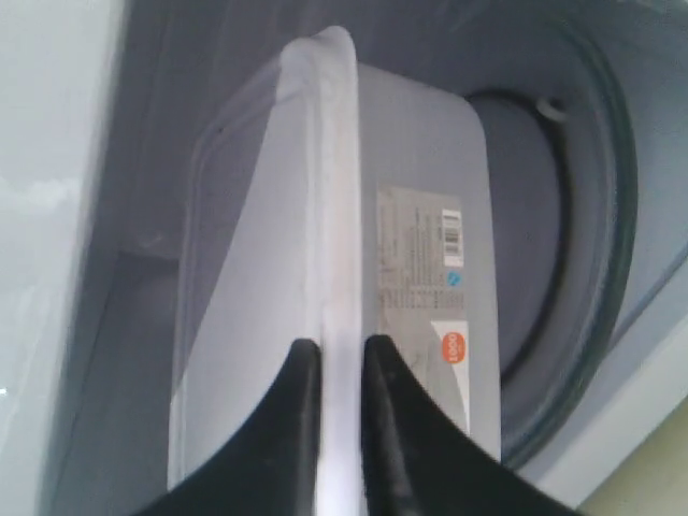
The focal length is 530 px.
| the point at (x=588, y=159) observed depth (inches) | 9 |
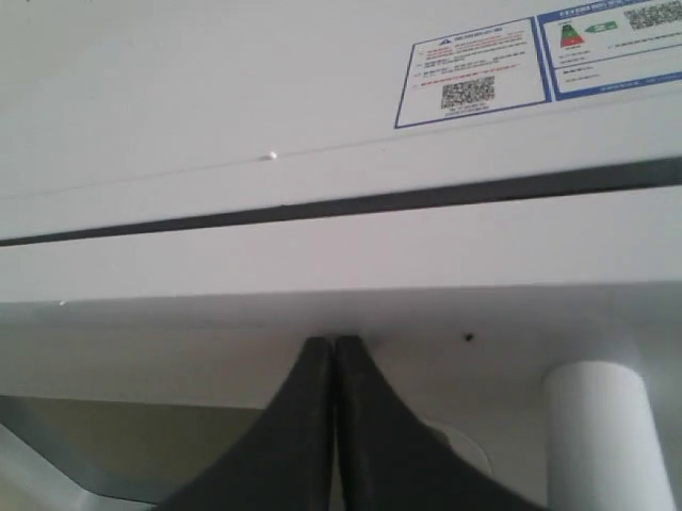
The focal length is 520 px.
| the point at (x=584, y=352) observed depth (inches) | 4 |
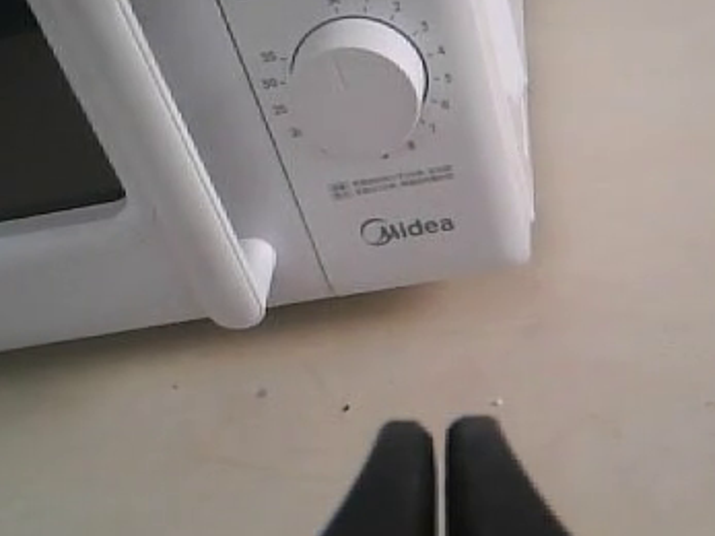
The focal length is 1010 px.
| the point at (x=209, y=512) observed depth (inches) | 14 |
